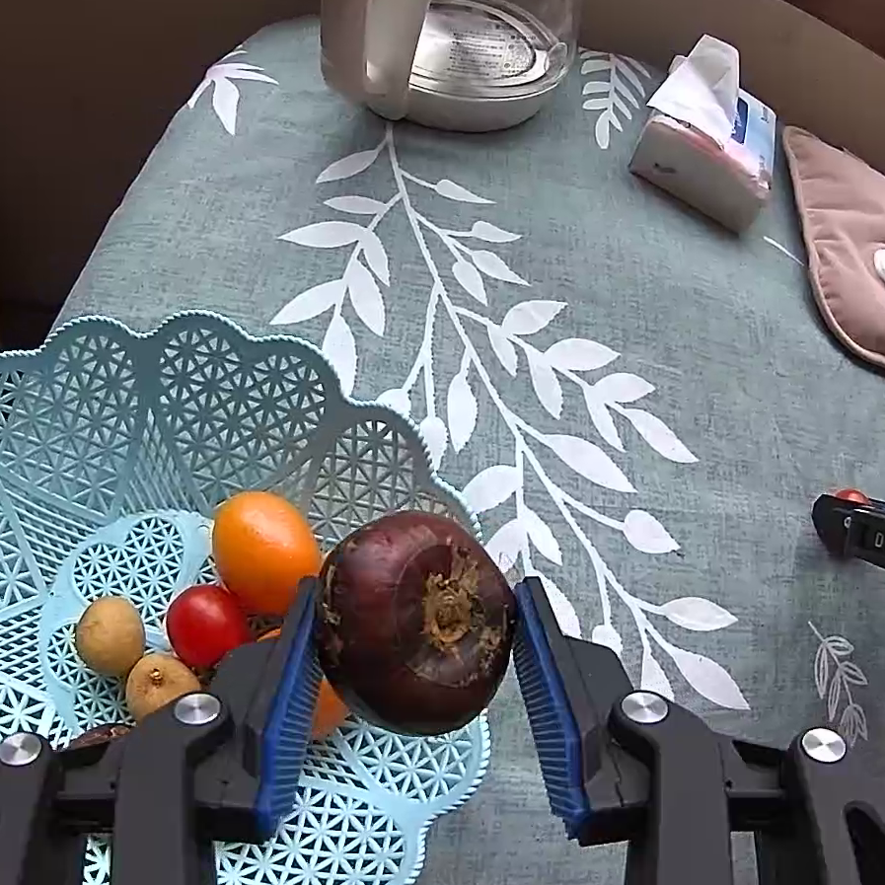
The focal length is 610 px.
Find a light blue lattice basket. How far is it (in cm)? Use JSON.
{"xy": [27, 428], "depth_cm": 19.1}
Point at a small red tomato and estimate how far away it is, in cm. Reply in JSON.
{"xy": [205, 626], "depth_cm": 18.6}
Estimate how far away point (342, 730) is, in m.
0.20
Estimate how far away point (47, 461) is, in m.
0.20
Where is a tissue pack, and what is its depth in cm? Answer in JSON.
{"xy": [702, 153], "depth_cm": 32.0}
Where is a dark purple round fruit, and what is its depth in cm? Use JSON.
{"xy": [416, 644], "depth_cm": 10.0}
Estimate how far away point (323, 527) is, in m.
0.23
